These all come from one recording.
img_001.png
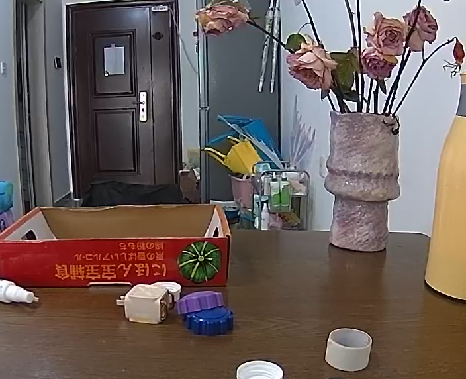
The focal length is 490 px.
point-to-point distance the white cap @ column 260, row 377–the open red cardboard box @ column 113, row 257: 0.30 m.
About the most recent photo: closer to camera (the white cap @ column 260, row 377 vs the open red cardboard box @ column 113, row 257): The white cap.
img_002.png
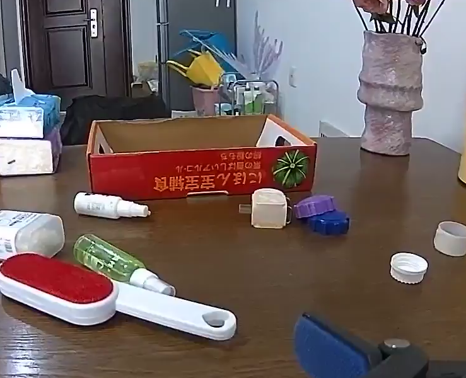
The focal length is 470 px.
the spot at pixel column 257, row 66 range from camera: 2.79 m.
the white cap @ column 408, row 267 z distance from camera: 0.47 m.
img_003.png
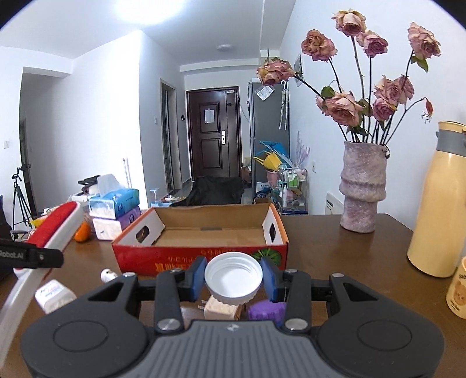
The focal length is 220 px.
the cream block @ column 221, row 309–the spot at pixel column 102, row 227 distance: 0.44 m.
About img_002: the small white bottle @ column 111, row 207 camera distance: 0.57 m.
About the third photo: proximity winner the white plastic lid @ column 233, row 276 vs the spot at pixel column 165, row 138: The white plastic lid @ column 233, row 276.
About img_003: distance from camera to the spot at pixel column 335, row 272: 0.37 m.
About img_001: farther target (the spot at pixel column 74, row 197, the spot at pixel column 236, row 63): The spot at pixel column 74, row 197.
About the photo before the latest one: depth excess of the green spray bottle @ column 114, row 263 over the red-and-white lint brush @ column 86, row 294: 0.06 m.
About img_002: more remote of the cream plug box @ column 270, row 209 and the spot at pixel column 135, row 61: The spot at pixel column 135, row 61.
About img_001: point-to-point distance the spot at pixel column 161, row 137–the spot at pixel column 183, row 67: 0.76 m.
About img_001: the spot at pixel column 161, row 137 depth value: 5.04 m.
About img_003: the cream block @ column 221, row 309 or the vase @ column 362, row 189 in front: The cream block.
